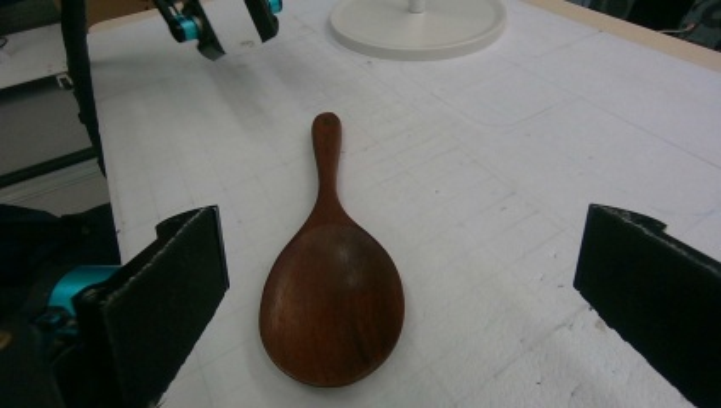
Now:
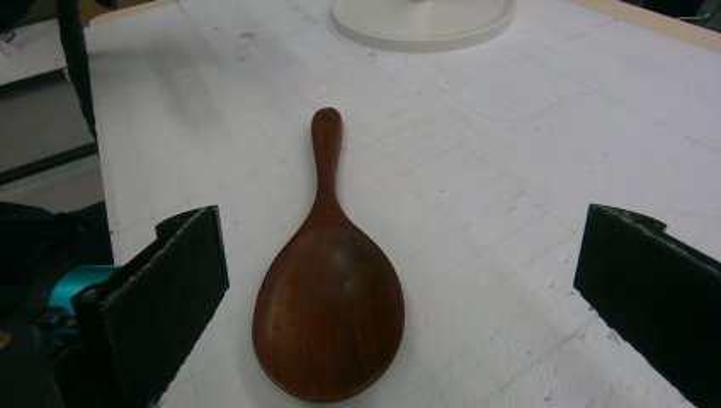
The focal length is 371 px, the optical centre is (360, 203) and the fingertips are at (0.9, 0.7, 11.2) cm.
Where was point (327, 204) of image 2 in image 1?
[328, 204]
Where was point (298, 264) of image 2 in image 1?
[301, 260]
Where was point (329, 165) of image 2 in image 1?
[329, 167]
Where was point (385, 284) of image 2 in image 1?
[385, 278]
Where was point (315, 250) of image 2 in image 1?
[318, 247]
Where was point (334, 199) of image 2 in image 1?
[335, 199]
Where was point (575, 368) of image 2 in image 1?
[564, 354]
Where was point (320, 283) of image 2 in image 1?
[323, 277]
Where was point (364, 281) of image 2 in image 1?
[366, 275]
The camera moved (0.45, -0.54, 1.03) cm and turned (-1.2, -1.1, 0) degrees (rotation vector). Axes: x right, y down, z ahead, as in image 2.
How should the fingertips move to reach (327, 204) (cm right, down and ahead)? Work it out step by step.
Same point in image 1: (328, 204)
Lens distortion: small
Without the rotation = (328, 204) rotated by (1.2, 1.1, 0) degrees = (335, 196)
Disparity in x = 335 − 327 = 8 px, too small to triangulate
Depth ≈ 22.2 cm
Right of the camera = (x − centre x) × depth / focal length = (327 − 360) × 22.2 / 371 = -2.0 cm
Down from the camera = (y − centre y) × depth / focal length = (204 − 203) × 22.2 / 371 = 0.1 cm
Offset = (right, down, depth) − fingertips = (-2.0, 0.1, 22.2) − (0.9, 0.7, 11.2) = (-2.9, -0.6, 11.0) cm
Is that point where the fingertips would close? no
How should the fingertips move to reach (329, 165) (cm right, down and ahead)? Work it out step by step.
Same point in image 1: (329, 167)
Lens distortion: small
Without the rotation = (329, 167) rotated by (1.2, 1.1, 0) degrees = (336, 159)
Disparity in x = 336 − 329 = 7 px, too small to triangulate
Depth ≈ 24.8 cm
Right of the camera = (x − centre x) × depth / focal length = (329 − 360) × 24.8 / 371 = -2.1 cm
Down from the camera = (y − centre y) × depth / focal length = (165 − 203) × 24.8 / 371 = -2.5 cm
Offset = (right, down, depth) − fingertips = (-2.1, -2.5, 24.8) − (0.9, 0.7, 11.2) = (-3.0, -3.2, 13.6) cm
Is that point where the fingertips would close? no
